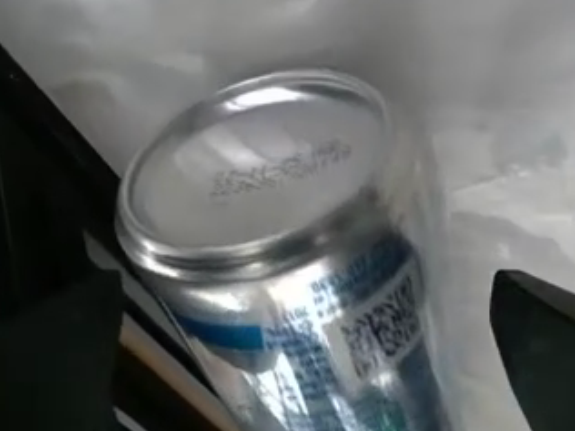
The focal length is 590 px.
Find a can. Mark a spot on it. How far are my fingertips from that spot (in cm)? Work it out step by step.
Where the fingertips would meet: at (301, 294), depth ~ 11.0 cm
Can: at (268, 200), depth ~ 8.9 cm
Ahead = object depth - fingertip depth = 8.9 - 11.0 = -2.1 cm
Right of the fingertips ~ -0.7 cm
Down from the fingertips ~ -1.8 cm
Distance = sqrt(ahead**2 + right**2 + down**2) = sqrt((-2.1)**2 + (-0.7)**2 + (-1.8)**2) = 2.9 cm
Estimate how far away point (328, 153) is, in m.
0.092
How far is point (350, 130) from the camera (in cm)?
9.4
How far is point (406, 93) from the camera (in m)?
0.118
